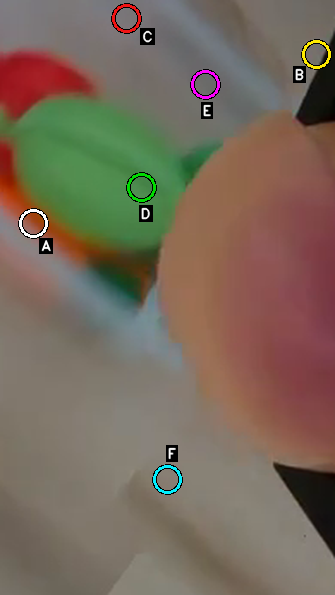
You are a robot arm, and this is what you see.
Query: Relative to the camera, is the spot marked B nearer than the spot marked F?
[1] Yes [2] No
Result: [2] No
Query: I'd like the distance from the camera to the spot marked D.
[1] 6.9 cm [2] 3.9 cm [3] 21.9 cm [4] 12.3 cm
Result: [3] 21.9 cm
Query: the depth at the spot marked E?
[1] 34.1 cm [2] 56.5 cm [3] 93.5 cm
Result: [1] 34.1 cm
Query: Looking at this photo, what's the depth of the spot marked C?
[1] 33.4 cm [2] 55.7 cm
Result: [1] 33.4 cm
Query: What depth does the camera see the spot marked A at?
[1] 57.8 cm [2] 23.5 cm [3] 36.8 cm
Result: [2] 23.5 cm
